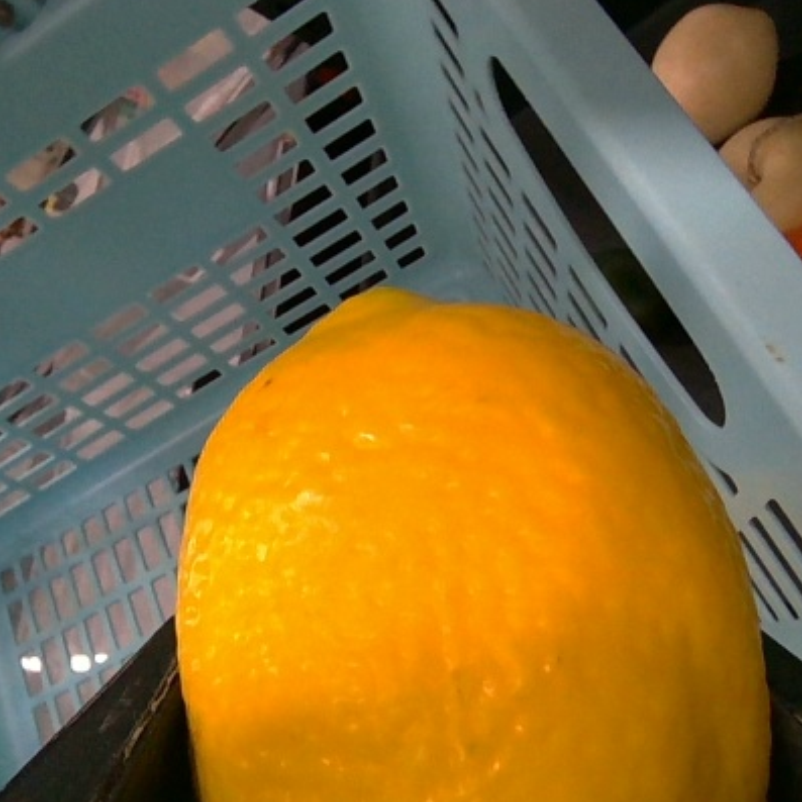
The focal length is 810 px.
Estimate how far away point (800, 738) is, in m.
0.072
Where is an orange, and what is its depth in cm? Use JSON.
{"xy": [473, 655], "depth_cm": 6.5}
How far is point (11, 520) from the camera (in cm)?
39.6
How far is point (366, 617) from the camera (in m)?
0.068
